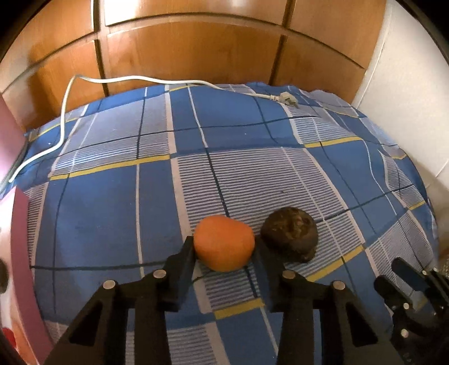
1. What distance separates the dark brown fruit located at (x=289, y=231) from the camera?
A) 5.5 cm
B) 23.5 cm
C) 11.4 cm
C)
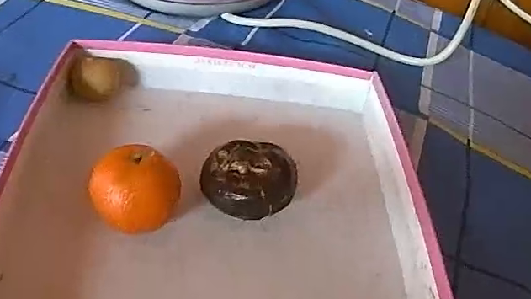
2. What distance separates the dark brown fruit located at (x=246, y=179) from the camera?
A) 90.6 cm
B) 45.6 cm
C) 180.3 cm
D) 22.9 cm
D)
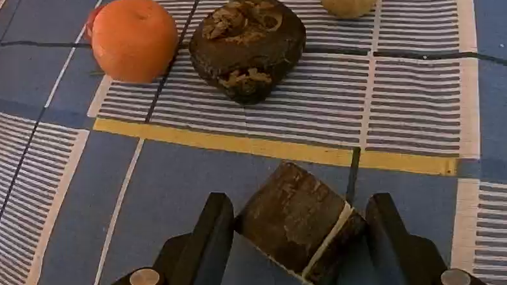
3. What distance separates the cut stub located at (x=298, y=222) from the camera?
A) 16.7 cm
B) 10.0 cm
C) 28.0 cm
B)
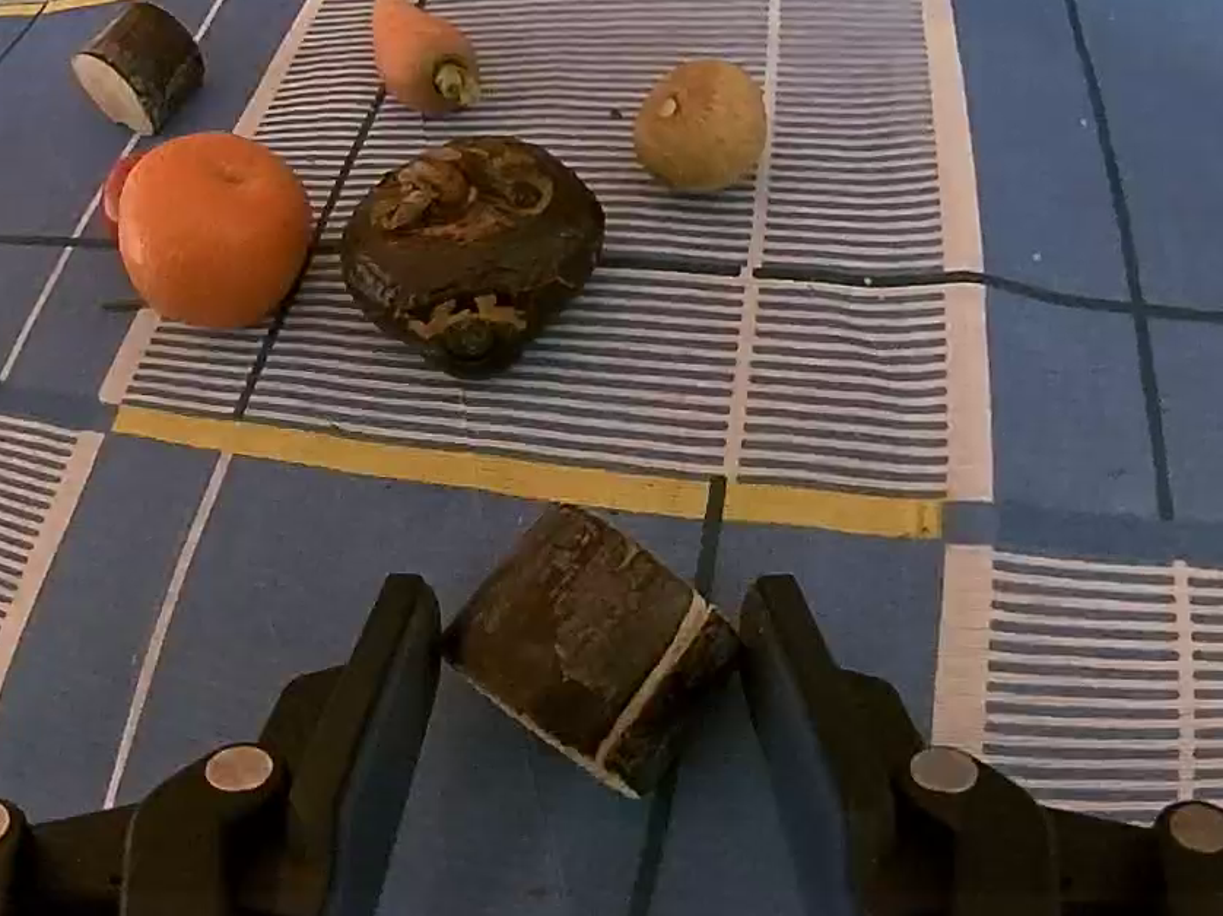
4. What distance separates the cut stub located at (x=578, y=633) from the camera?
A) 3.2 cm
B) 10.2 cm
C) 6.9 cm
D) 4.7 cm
B)
